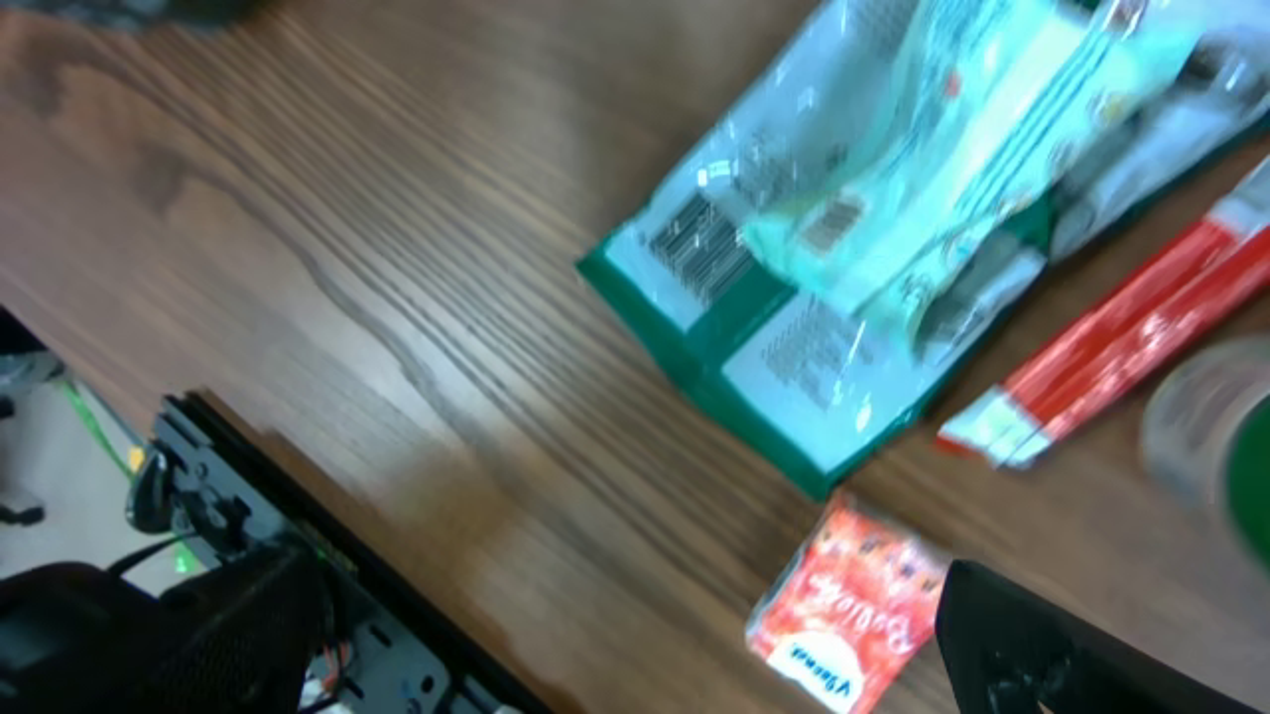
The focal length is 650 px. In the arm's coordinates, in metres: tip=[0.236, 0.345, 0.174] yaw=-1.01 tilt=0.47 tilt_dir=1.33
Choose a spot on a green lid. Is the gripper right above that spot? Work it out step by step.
Green lid: at (1251, 449)
Where the gripper would land: (776, 404)
Offset right in the picture ≈ 0.123 m
Offset up in the picture ≈ 0.006 m, ignoring height (the point only appears below the landing spot because of the viewpoint)
Picture right, in the arm's axes = (cos(yaw), sin(yaw)) = (cos(-1.01), sin(-1.01)) = (0.532, -0.847)
Picture up, in the arm's axes = (-sin(yaw), cos(yaw)) = (0.847, 0.532)
Move = offset right * picture right + offset up * picture up = 0.123 * (0.532, -0.847) + 0.006 * (0.847, 0.532) = (0.071, -0.101) m
Target = tip + move = (0.236, 0.345) + (0.071, -0.101) = (0.307, 0.244) m
Length of the move = sqrt(0.071^2 + (-0.101)^2) = 0.123 m
Lined up (within 0.02 m)? 0.123 >= 0.02, so no
